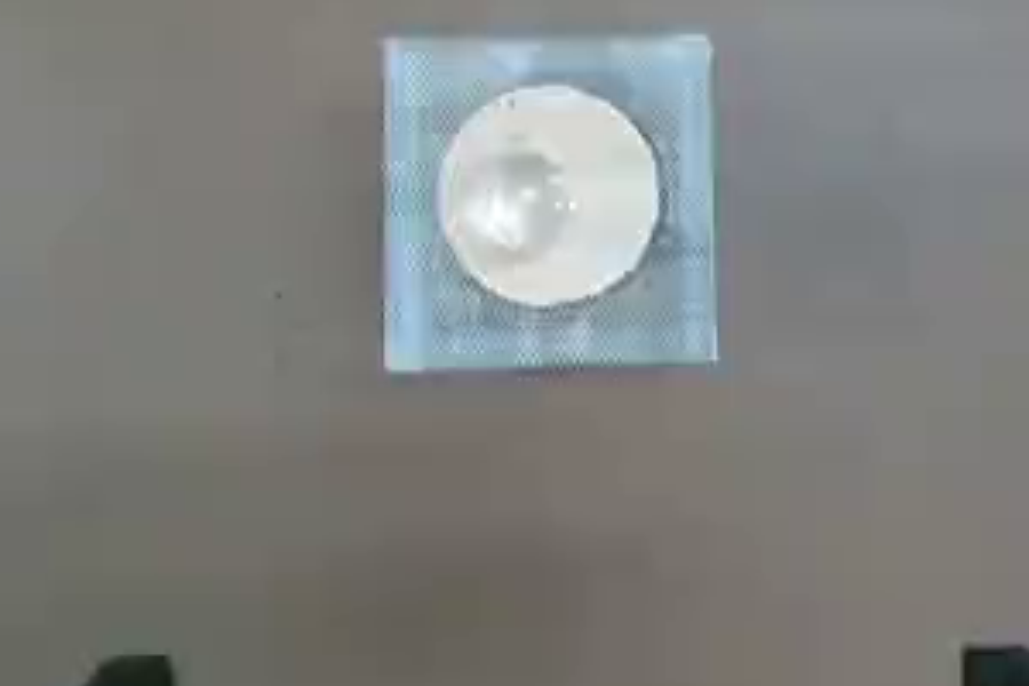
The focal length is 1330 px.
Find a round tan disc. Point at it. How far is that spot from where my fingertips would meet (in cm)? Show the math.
Where the fingertips would meet: pixel (583, 659), depth: about 15.6 cm
Round tan disc: pixel (550, 180), depth: about 49.8 cm
Forward = object depth - fingertip depth = 49.8 - 15.6 = 34.2 cm
Right of the fingertips: about -3.1 cm
Down from the fingertips: about -6.0 cm
Distance = sqrt(forward^2 + right^2 + down^2) = sqrt(34.2^2 + (-3.1)^2 + (-6.0)^2) = 34.9 cm
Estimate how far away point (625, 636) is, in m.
0.62
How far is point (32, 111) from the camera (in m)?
0.63
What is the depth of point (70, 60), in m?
0.63
